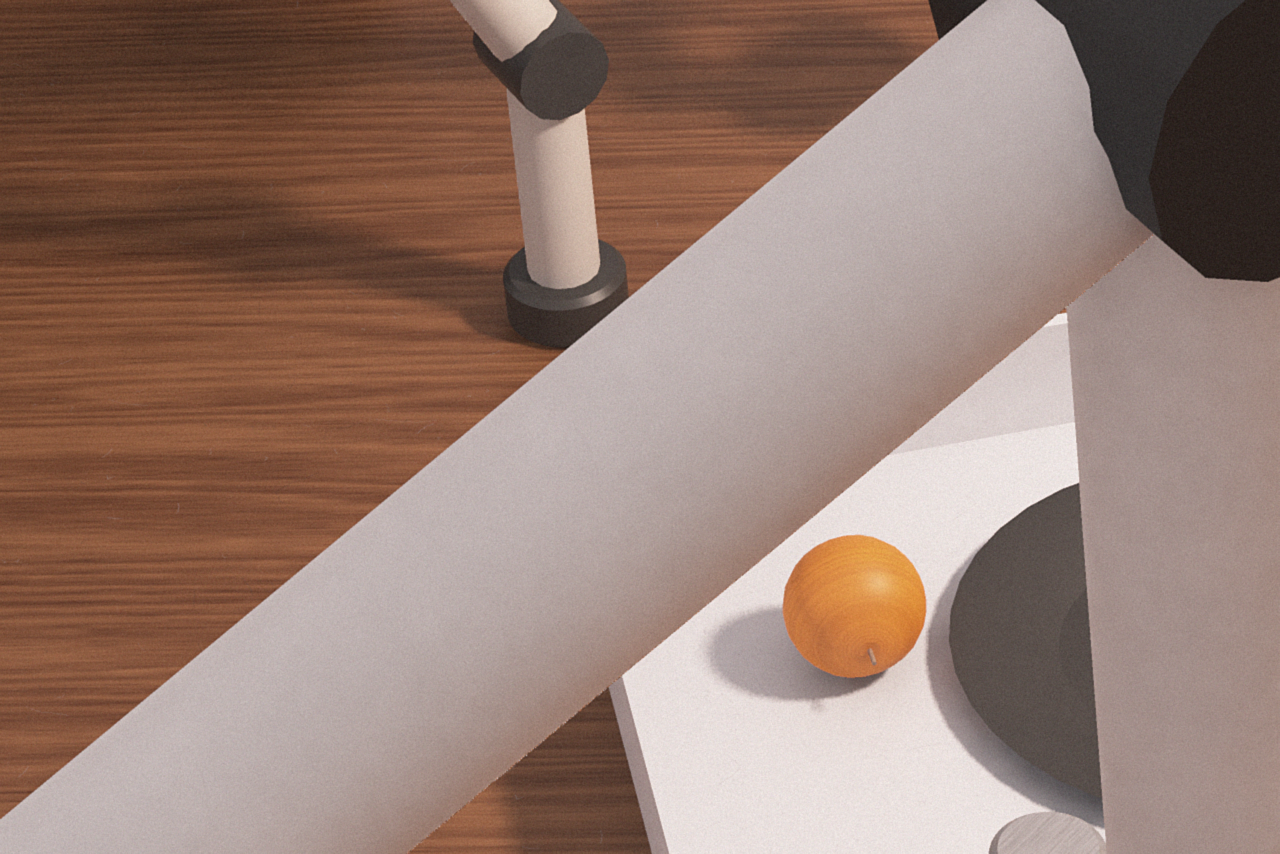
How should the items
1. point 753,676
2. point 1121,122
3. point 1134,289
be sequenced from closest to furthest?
point 1121,122 < point 1134,289 < point 753,676

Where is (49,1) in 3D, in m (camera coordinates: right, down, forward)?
(-0.401, -0.289, 2.449)

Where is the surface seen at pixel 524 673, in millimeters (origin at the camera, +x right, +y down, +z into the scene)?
(-29, 62, 903)

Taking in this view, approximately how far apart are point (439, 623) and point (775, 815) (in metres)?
0.930

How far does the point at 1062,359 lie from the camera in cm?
199.5

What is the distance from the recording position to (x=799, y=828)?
70.88 inches

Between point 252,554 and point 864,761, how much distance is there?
0.380 metres

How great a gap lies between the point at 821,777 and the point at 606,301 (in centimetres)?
38.8

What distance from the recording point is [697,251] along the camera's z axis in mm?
923

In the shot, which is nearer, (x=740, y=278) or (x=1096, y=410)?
(x=740, y=278)

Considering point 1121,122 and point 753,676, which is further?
point 753,676

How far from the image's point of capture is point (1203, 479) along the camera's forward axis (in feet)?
3.249

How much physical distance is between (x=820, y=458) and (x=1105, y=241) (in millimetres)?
91

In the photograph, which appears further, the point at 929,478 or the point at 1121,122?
the point at 929,478

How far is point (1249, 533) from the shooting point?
1.004m

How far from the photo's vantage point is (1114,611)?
104.7 cm

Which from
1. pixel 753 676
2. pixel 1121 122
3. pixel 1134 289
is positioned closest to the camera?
pixel 1121 122

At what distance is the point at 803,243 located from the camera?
35.48 inches

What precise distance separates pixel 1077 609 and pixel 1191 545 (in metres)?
0.900

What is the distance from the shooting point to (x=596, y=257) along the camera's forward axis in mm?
2106

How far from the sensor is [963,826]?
1.793m

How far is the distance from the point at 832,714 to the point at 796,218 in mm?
977

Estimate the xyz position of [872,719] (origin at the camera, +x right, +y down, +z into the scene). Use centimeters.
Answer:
(12.0, 15.1, 185.6)
